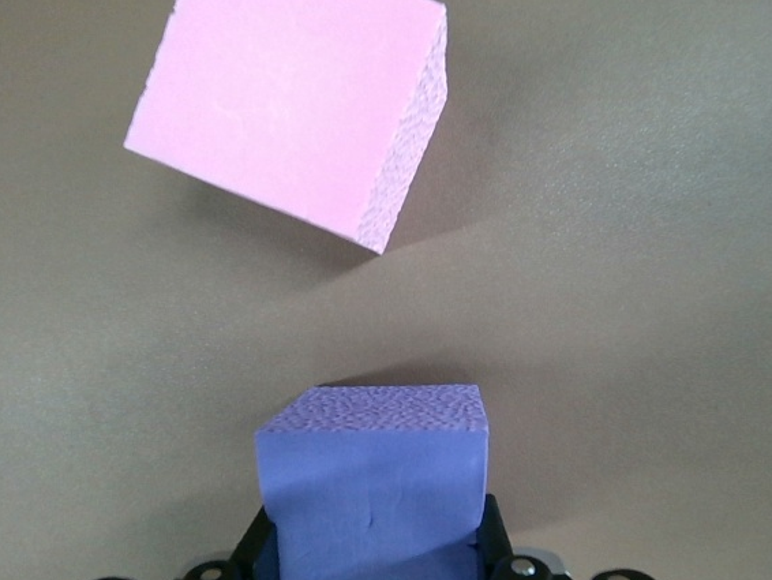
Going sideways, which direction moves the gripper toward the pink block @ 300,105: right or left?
left
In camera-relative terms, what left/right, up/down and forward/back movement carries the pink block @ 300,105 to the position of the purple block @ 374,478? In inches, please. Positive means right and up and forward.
(0.7, -3.6, 0.3)
